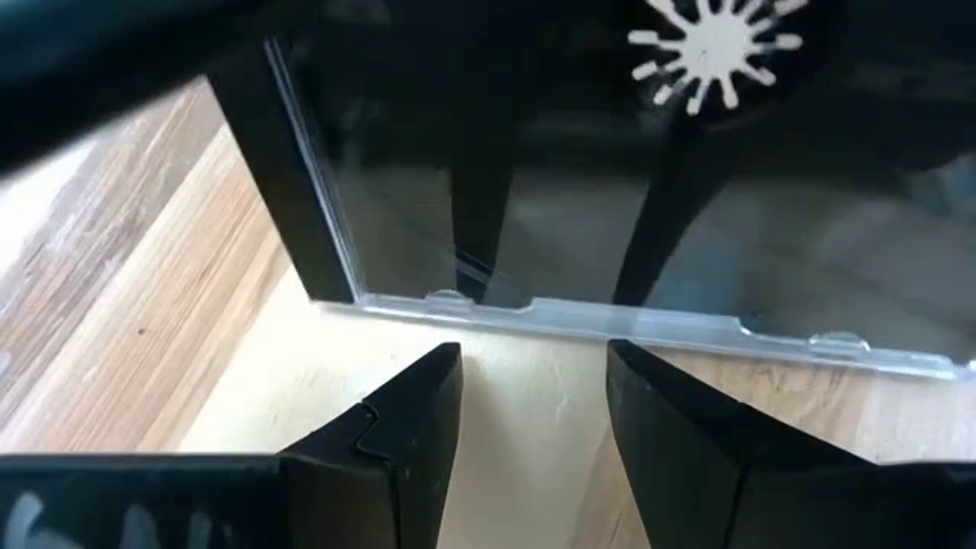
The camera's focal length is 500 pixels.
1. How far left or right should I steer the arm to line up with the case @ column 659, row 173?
With respect to the gripper tips, the lateral displacement of the case @ column 659, row 173 is 1.6 cm right.
